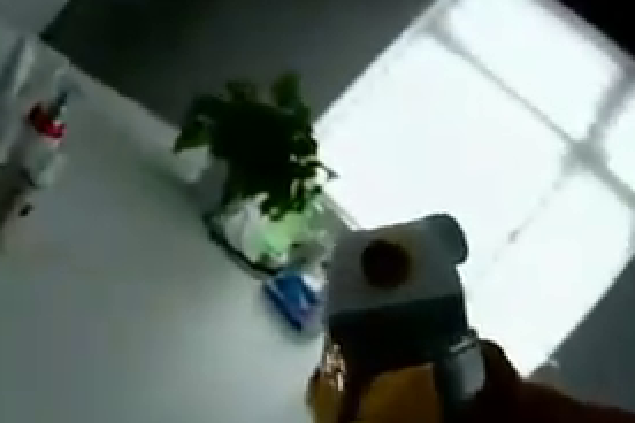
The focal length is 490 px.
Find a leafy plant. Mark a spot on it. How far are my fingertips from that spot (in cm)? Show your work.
Where the fingertips would meet: at (327, 393), depth ~ 12.4 cm
Leafy plant: at (261, 136), depth ~ 115.5 cm
Ahead = object depth - fingertip depth = 115.5 - 12.4 = 103.1 cm
Right of the fingertips ~ -18.0 cm
Down from the fingertips ~ -21.5 cm
Distance = sqrt(ahead**2 + right**2 + down**2) = sqrt(103.1**2 + (-18.0)**2 + (-21.5)**2) = 106.8 cm
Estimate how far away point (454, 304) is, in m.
0.246
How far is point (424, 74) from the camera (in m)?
2.701
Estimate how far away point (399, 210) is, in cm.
258.4
